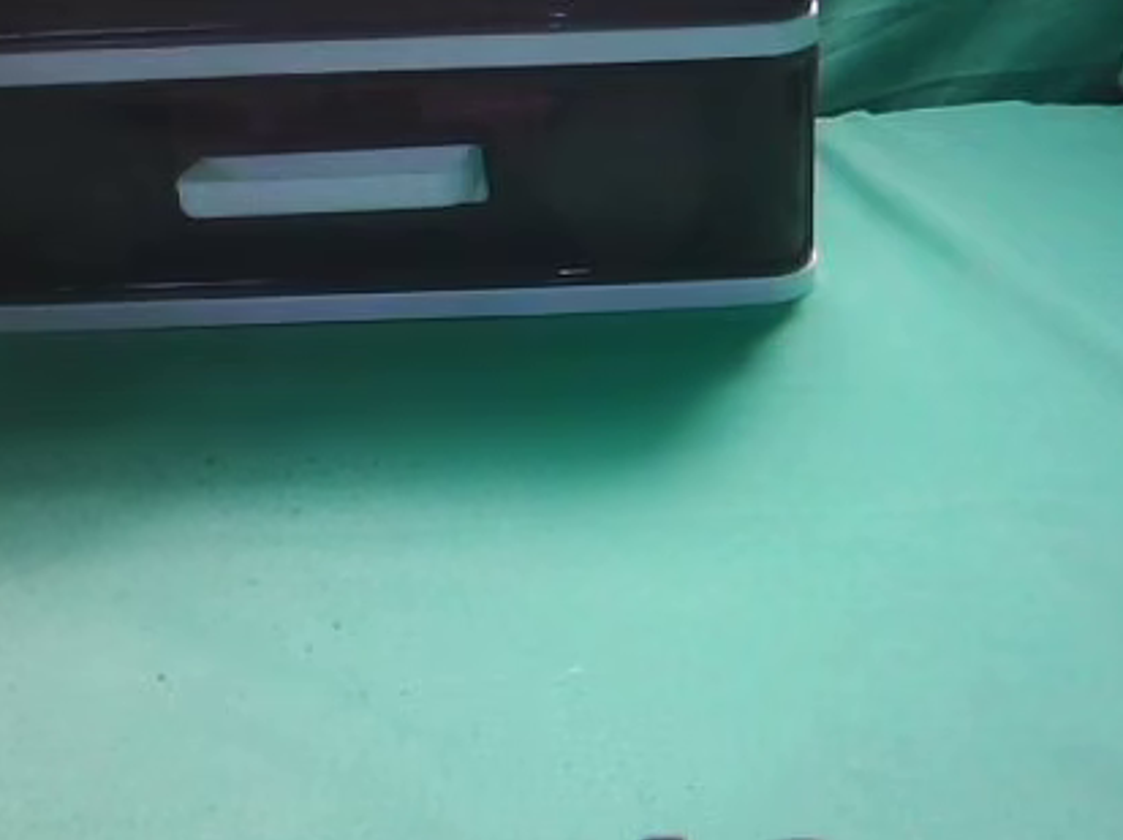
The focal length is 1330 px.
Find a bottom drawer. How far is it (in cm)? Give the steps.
Position in the image: (346, 191)
Edge pixels: (352, 76), (362, 315)
Size in pixels = sqrt((362 - 352)**2 + (315 - 76)**2) = 239 px
Actual size ~ 8.3 cm
Distance = focal length * actual size / size in pixels = 1330 * 8.3 / 239 = 46.2 cm
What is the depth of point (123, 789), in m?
0.309
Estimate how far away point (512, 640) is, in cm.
34.4
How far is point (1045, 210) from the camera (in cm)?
54.0
